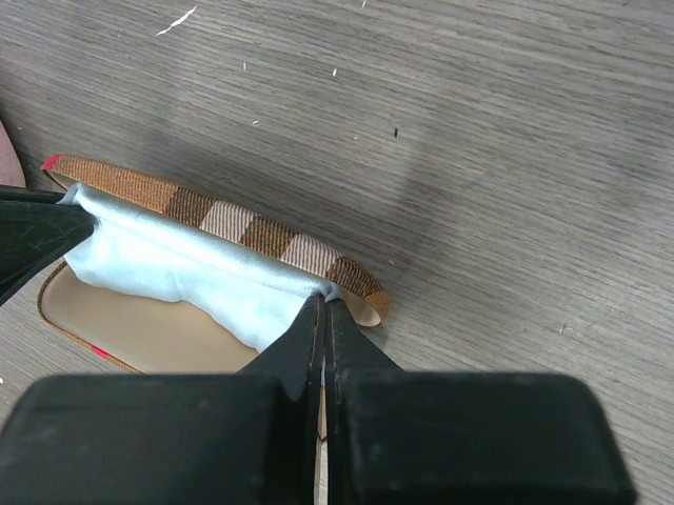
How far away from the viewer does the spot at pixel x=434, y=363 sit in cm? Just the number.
18.2

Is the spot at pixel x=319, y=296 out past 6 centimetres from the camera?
yes

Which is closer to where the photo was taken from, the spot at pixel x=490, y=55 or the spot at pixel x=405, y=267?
spot at pixel x=490, y=55

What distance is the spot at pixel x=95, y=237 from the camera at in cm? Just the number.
18.0

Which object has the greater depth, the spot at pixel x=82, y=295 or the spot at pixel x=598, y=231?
spot at pixel x=82, y=295

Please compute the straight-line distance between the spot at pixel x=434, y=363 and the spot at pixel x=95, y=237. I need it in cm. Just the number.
15.9

